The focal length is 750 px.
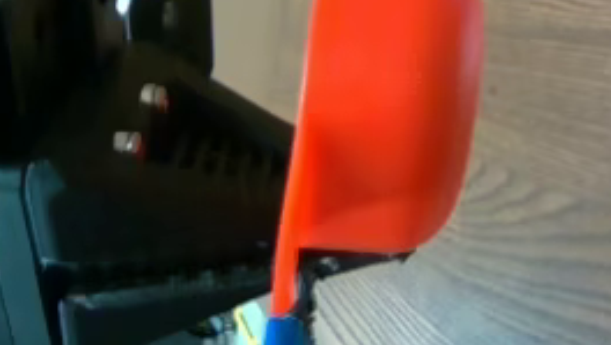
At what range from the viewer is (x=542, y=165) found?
45.0cm

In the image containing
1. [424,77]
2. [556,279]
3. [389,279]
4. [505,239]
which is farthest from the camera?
[389,279]

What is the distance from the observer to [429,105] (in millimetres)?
127

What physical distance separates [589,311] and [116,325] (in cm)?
31.3

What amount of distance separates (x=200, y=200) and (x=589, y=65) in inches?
13.19

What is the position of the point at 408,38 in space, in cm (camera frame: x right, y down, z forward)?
(1.7, -2.2, 12.6)

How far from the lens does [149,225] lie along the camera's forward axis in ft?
0.473

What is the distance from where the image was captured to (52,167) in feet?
0.440

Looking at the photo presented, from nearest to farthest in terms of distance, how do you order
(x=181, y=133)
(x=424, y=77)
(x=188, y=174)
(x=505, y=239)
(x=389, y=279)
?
1. (x=424, y=77)
2. (x=188, y=174)
3. (x=181, y=133)
4. (x=505, y=239)
5. (x=389, y=279)

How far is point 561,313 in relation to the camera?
1.382 ft

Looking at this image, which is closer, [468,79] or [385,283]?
[468,79]

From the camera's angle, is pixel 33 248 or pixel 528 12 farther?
pixel 528 12

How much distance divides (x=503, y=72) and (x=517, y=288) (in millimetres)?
137

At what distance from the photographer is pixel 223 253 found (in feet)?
0.499

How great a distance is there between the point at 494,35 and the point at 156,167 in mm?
406

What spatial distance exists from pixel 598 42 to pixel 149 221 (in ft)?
1.120

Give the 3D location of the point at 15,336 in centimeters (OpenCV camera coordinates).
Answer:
(-6.0, 3.4, 15.1)

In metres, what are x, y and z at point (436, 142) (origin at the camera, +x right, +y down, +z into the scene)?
(0.021, -0.005, 0.129)

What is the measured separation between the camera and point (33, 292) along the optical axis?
14.5cm

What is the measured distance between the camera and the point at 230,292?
0.154 metres

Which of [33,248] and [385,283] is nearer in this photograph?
[33,248]

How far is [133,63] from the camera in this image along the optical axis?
17.2cm
